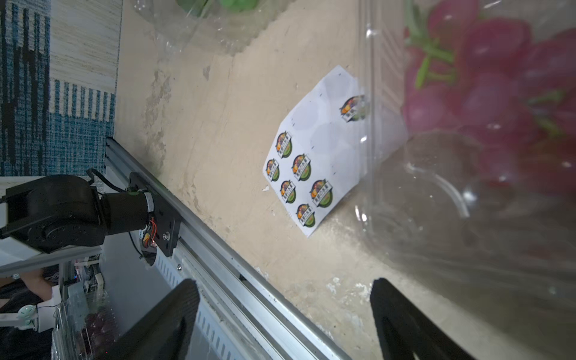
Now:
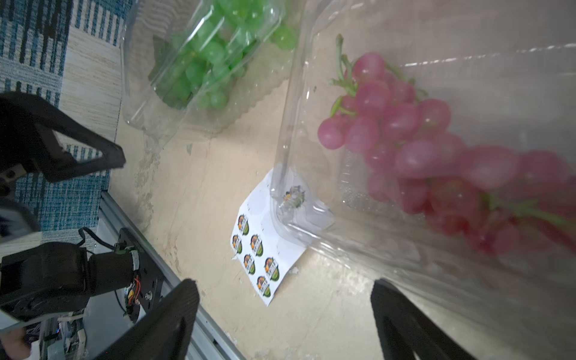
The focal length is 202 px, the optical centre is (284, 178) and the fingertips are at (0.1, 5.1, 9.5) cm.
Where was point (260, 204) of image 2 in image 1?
[311, 116]
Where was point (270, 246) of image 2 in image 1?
[322, 166]
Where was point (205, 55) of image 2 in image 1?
out of view
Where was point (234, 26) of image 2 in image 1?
out of view
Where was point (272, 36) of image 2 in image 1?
out of view
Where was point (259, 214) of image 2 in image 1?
[309, 128]
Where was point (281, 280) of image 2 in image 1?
[334, 205]
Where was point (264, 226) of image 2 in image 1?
[314, 143]
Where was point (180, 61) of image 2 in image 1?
out of view
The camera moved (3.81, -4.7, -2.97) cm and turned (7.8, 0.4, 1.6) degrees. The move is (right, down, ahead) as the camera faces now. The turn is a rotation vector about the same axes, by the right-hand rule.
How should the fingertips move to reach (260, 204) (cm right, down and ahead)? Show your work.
Match in image 1: (311, 116)
Lens distortion: small, but non-square pixels can throw off triangulation
Depth by eye ≈ 19.6 cm
Right of the camera ≈ -2.3 cm
Down from the camera ≈ 2.3 cm
From the fingertips = (right, down, depth) - fingertips = (-2.3, 2.3, 19.6) - (0.1, 5.1, 9.5) = (-2.4, -2.8, 10.1) cm
Between the fingers? no
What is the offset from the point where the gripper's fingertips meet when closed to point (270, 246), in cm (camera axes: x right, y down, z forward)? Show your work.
Match in image 1: (322, 166)
Lens distortion: small, but non-square pixels can throw off triangulation
Depth by eye ≈ 18.2 cm
Right of the camera ≈ -1.3 cm
Down from the camera ≈ 5.7 cm
From the fingertips = (right, down, depth) - fingertips = (-1.3, 5.7, 18.2) - (0.1, 5.1, 9.5) = (-1.4, 0.6, 8.7) cm
Between the fingers? no
